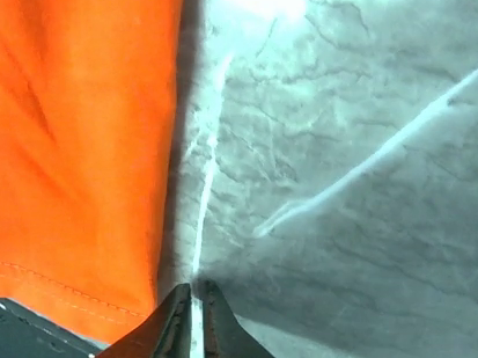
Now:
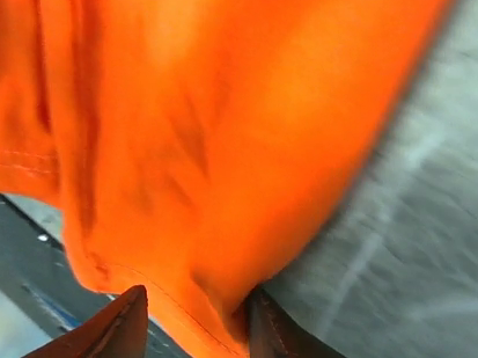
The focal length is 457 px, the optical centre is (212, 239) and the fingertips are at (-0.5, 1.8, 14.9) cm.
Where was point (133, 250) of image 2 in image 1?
[4, 238]
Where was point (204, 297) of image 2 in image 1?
[90, 269]
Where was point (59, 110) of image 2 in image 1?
out of view
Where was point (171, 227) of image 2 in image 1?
[35, 203]
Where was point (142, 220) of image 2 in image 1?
[6, 201]
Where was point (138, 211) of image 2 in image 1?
out of view
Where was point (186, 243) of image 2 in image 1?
[56, 219]
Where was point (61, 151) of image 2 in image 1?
out of view
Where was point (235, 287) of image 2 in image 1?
[117, 250]
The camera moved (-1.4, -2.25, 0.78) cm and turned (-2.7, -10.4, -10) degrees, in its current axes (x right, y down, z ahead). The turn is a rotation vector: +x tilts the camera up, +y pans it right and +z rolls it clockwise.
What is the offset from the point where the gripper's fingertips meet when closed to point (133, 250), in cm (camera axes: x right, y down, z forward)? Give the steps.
In image 1: (4, 238)
Lens distortion: small
Without the rotation = (4, 238) rotated by (2.7, 10.4, 10) degrees = (102, 190)
Disparity in y = 190 - 250 = -60 px
Pixels from centre = 190 - 239 = -49 px
Depth = (focal length * move down - pixels from centre * move ahead) / disparity = (457 * (-2.25) - (-49) * 0.78) / (-60) = (-1028.25 - (-38.22)) / (-60) = -990.03 / (-60) = 16.5 cm
Right of the camera = (x - centre x) * depth / focal length = (133 - 212) * 16.5 / 457 = -2.9 cm
Down from the camera = (y - centre y) * depth / focal length = (250 - 239) * 16.5 / 457 = 0.4 cm
Offset = (right, down, depth) - fingertips = (-2.9, 0.4, 16.5) - (-0.5, 1.8, 14.9) = (-2.4, -1.4, 1.6) cm
If I closed now, would that point be between the fingertips? no
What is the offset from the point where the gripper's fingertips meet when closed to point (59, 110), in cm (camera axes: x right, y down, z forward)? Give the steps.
In image 1: out of view, so can't triangulate
Depth by eye: about 14.2 cm
Right of the camera = (x - centre x) * depth / focal length = (59 - 212) * 14.2 / 457 = -4.8 cm
Down from the camera = (y - centre y) * depth / focal length = (110 - 239) * 14.2 / 457 = -4.0 cm
Offset = (right, down, depth) - fingertips = (-4.8, -4.0, 14.2) - (-0.5, 1.8, 14.9) = (-4.3, -5.8, -0.7) cm
If I closed now, would that point be between the fingertips? no
